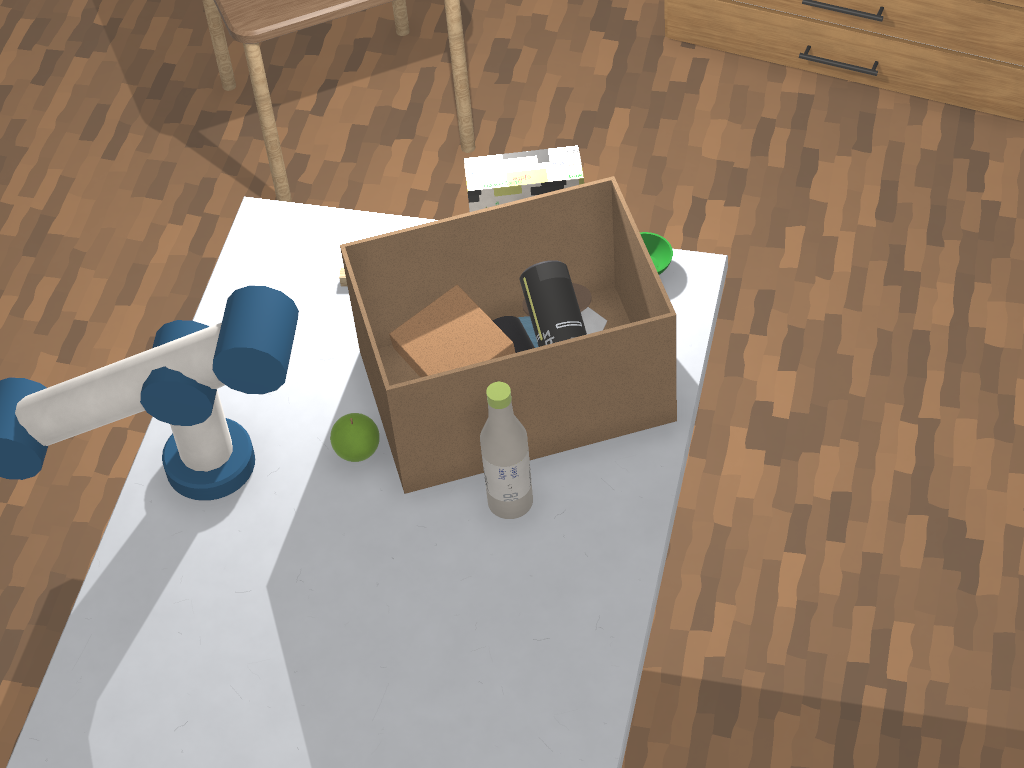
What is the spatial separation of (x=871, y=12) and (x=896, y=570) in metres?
1.17

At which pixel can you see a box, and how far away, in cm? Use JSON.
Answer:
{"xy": [449, 336], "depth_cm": 270.4}

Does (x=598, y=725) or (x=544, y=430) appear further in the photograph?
(x=544, y=430)

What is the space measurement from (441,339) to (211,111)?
1638mm

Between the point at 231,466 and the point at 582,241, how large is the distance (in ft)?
1.87

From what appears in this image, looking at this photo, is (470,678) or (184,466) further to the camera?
(184,466)

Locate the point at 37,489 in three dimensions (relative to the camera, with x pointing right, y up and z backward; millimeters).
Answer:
(-830, -184, -3599)

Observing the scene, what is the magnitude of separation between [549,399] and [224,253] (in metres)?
0.63

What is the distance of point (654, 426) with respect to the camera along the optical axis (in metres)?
2.77

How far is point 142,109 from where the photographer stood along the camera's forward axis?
4.19 metres

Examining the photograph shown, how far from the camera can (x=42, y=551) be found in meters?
3.52

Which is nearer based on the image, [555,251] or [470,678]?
[470,678]

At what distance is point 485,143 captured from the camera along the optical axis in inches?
160.18

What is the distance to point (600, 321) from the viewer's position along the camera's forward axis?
9.164 ft

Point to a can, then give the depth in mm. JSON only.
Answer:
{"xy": [552, 302], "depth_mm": 2696}

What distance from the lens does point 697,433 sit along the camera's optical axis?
3.58 metres

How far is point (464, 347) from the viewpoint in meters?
2.69

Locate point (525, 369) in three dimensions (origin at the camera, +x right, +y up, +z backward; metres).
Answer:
(0.017, 0.018, -2.603)

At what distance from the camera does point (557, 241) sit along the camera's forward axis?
2.82 metres
